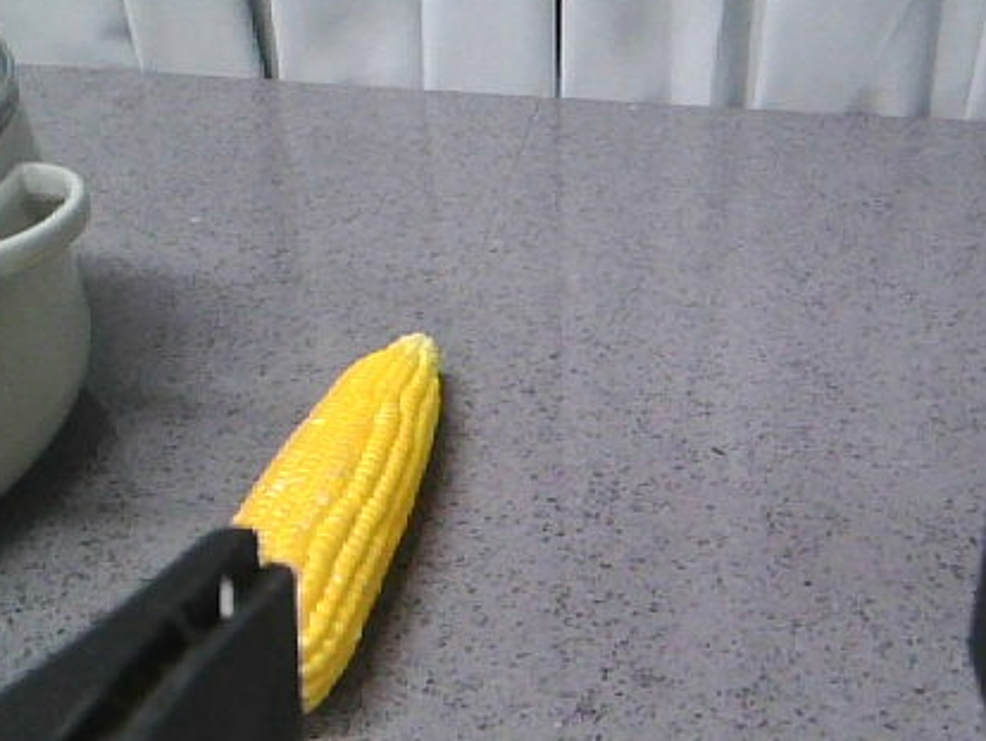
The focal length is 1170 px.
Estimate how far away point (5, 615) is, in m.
0.39
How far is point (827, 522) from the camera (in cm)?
43.2
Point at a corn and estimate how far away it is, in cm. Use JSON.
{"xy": [325, 511], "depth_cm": 36.5}
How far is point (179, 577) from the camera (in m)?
0.10
